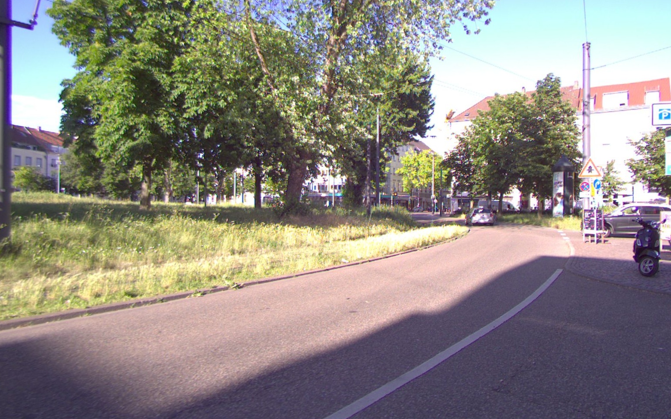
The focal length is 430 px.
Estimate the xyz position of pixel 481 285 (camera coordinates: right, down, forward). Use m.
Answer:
(2.60, 1.31, 7.70)

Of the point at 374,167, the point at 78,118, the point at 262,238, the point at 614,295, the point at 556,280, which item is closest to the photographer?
the point at 614,295

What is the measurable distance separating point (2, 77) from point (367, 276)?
355 inches

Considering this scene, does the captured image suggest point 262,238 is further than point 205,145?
No

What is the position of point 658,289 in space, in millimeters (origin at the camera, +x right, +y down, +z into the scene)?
(5648, 1334, 7512)

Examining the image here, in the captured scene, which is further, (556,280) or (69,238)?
(69,238)

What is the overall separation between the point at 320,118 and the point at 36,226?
12.1 m

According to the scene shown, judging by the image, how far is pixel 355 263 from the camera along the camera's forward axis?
34.3 feet

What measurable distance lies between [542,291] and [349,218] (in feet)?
46.2

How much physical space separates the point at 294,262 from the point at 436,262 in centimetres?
347

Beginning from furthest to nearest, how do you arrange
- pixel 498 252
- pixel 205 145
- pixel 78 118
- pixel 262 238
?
pixel 78 118 > pixel 205 145 > pixel 262 238 > pixel 498 252

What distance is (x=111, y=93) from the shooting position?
20.2m

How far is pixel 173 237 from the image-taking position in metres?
12.1

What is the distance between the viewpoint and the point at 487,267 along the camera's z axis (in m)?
9.66

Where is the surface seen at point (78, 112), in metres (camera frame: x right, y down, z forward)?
(-14.70, -5.32, 24.55)

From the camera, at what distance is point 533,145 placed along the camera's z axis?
120 ft

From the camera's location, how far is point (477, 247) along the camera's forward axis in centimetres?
1402

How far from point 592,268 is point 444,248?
5102 millimetres

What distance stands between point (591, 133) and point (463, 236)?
2434 inches

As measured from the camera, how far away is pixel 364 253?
1192 centimetres

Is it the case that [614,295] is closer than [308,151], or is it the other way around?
[614,295]

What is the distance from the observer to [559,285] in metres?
7.69

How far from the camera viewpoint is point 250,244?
13523 millimetres
